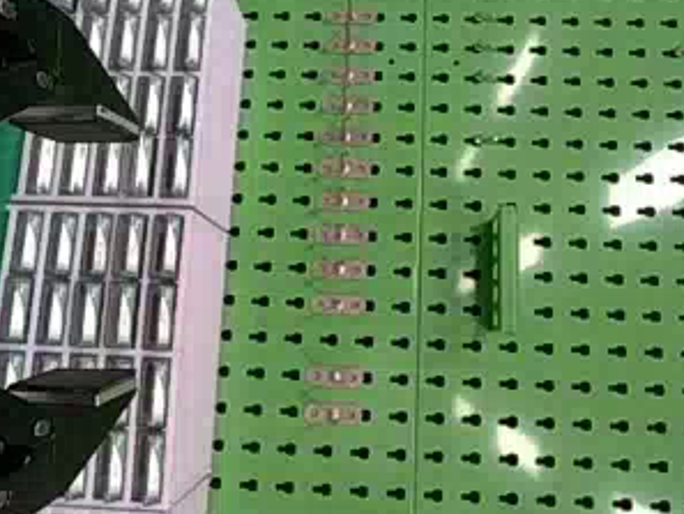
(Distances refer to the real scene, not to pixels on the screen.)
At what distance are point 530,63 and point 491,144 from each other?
0.141 m

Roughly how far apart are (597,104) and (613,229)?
7.47 inches

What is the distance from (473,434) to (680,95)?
1.917ft

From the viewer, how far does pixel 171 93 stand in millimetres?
603

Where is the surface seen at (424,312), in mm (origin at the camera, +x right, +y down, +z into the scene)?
(117, 78, 698)

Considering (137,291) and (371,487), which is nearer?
(137,291)

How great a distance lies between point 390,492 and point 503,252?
1.191 ft

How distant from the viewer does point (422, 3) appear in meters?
0.770

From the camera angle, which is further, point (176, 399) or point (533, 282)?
point (533, 282)

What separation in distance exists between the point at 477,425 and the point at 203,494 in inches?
14.98

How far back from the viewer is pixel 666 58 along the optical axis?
73.3cm

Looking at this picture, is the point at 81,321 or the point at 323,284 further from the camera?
the point at 323,284

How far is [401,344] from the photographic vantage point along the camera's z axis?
0.712 meters

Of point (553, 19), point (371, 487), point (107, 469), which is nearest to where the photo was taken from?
point (107, 469)

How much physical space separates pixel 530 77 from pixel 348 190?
32.5 centimetres

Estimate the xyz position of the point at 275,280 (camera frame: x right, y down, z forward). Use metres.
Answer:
(-0.095, 0.033, 0.717)

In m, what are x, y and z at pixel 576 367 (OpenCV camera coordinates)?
(0.323, 0.152, 0.674)

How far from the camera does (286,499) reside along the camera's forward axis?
67.1 cm

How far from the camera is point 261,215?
0.733 metres

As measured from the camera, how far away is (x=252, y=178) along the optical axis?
0.743 meters

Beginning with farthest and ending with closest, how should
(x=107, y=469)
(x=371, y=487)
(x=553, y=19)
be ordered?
(x=553, y=19) → (x=371, y=487) → (x=107, y=469)

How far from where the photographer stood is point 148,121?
59.3 centimetres

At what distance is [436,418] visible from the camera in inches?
27.47
